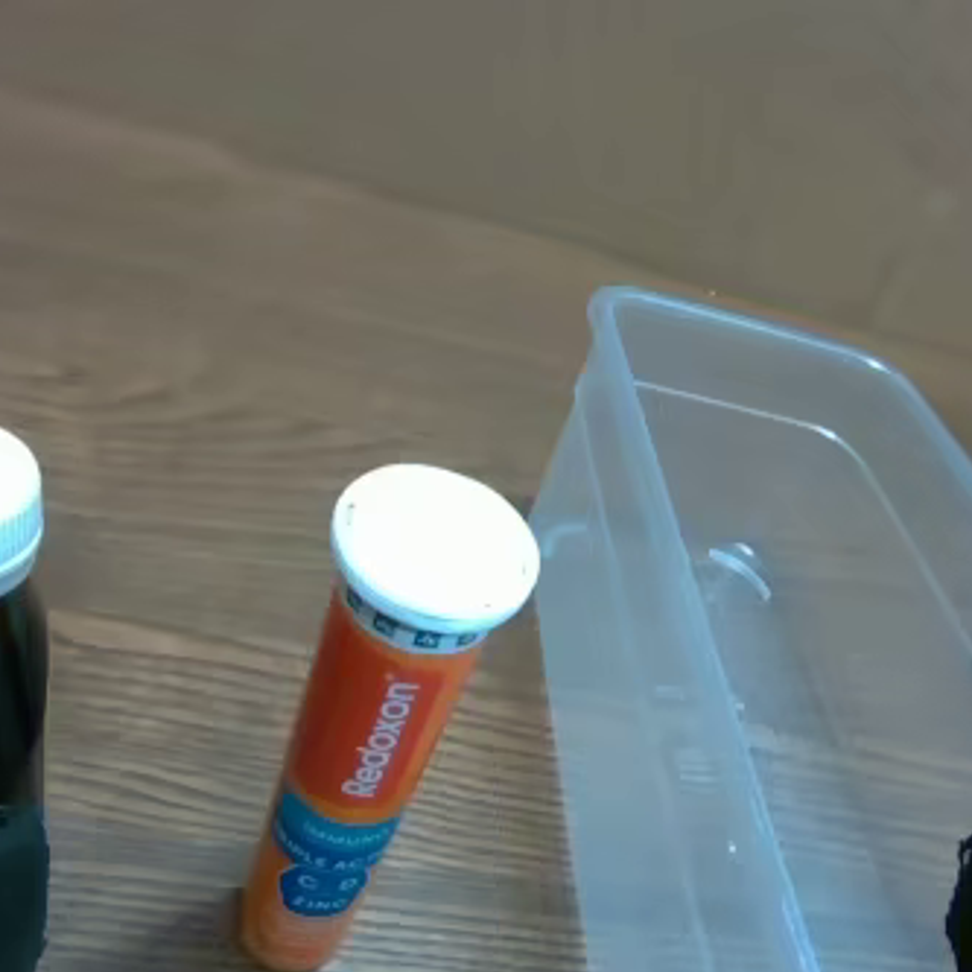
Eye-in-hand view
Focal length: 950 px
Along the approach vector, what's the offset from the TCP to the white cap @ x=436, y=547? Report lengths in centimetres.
Roughly 6.2 centimetres

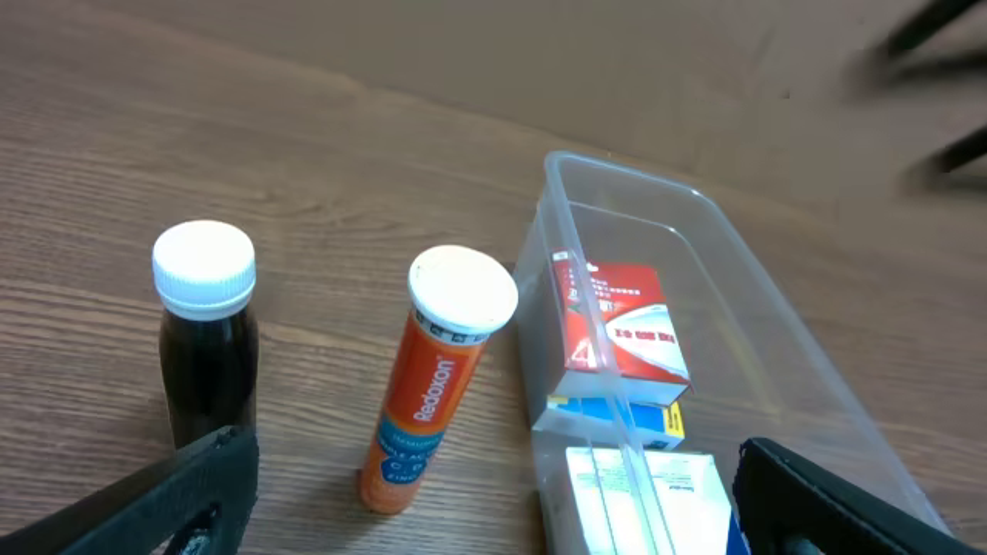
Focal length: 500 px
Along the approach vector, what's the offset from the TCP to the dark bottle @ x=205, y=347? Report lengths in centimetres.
Roughly 6.7 centimetres

